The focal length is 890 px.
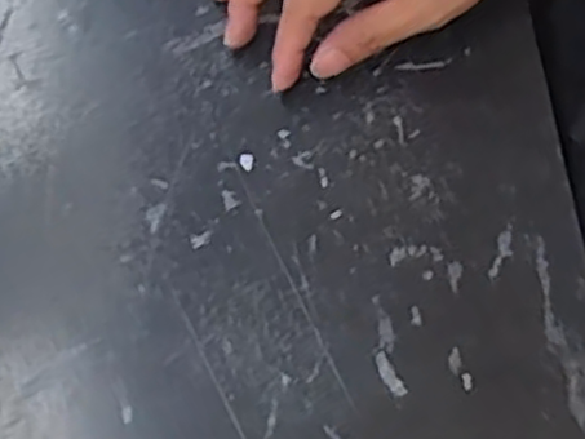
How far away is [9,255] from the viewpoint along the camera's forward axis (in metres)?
0.404

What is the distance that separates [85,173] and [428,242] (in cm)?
15.8

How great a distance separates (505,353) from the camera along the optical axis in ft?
1.276

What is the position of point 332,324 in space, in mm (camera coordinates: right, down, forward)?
(18, 46, 394)

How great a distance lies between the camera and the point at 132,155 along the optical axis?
41.4cm

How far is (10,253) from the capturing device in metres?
0.404

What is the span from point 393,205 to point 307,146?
0.158ft

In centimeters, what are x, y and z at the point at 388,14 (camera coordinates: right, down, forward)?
(4.2, -9.0, 38.6)

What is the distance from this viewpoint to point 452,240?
1.316 feet

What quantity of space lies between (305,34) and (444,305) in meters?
0.135

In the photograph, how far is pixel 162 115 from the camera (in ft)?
1.371

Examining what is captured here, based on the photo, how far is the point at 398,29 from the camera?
15.24 inches

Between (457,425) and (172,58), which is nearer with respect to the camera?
(457,425)

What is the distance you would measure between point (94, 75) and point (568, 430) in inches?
10.55

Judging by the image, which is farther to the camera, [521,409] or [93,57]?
[93,57]

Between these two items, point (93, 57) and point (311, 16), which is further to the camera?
point (93, 57)

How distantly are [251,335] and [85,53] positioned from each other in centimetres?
15.5

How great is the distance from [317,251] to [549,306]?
0.107 metres

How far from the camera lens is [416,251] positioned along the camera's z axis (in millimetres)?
400

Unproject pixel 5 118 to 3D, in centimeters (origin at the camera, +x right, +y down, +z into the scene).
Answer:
(-13.1, -4.7, 41.7)

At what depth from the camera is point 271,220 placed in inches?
15.95
